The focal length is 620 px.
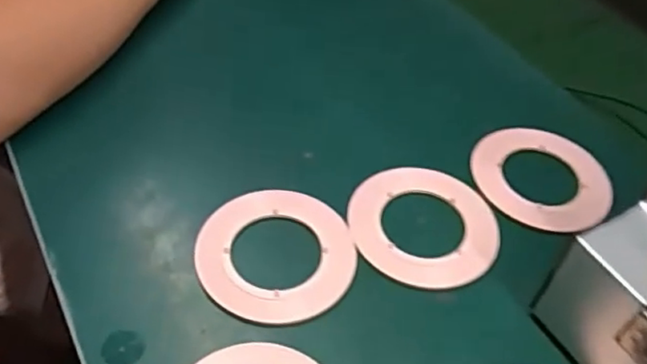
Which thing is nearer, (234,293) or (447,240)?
(234,293)

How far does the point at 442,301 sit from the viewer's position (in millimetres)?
390

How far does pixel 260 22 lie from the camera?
63.6 centimetres

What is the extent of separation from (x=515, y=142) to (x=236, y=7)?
315 millimetres

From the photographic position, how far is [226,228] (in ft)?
1.33

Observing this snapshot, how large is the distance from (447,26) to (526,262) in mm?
314

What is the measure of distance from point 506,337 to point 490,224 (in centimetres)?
8.6

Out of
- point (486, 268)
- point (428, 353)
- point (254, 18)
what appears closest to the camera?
point (428, 353)

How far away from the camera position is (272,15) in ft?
2.11

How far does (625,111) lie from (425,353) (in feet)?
1.04

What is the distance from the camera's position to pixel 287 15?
648 millimetres

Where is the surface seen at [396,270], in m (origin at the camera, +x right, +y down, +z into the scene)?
(0.048, 0.058, 0.401)

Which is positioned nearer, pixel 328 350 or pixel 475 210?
pixel 328 350

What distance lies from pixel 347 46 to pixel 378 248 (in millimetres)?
305

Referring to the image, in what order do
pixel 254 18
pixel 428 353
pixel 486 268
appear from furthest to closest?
pixel 254 18 → pixel 486 268 → pixel 428 353

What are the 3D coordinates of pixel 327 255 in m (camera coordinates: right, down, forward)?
(0.003, 0.048, 0.402)

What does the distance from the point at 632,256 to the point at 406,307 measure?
13.2 centimetres

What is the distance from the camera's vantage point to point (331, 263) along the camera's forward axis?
1.316 feet

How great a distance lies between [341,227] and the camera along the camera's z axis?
418 mm

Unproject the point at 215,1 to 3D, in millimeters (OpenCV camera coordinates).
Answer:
(-109, -182, 618)

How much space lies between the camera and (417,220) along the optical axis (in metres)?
0.43

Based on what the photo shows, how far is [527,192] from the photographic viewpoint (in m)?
0.46

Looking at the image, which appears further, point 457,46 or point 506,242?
point 457,46
